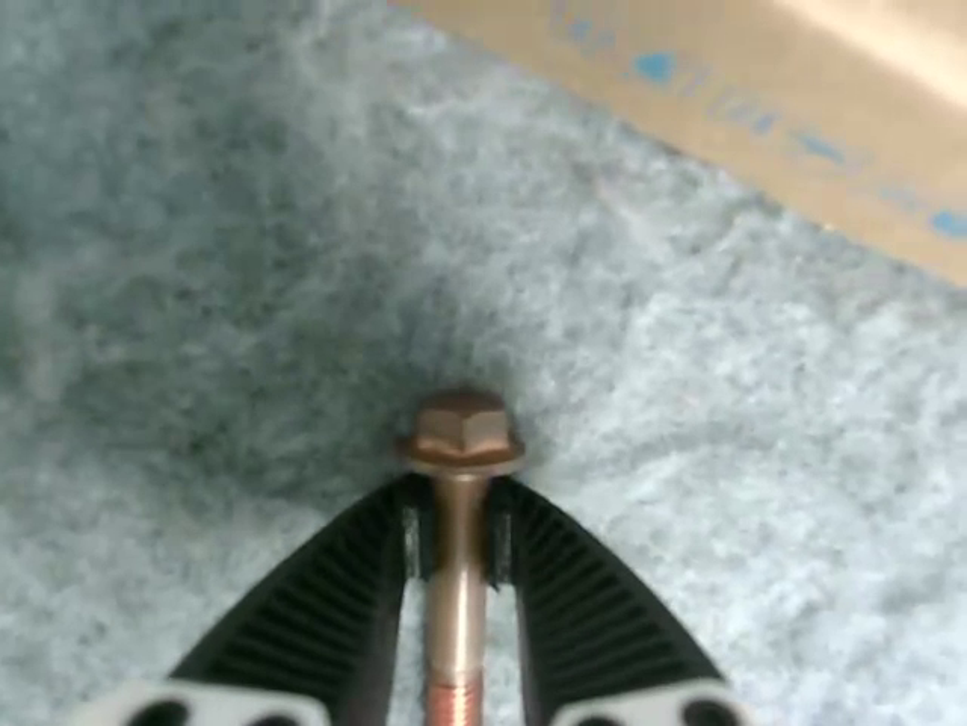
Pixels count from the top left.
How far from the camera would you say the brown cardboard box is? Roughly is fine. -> It's 7 centimetres away.
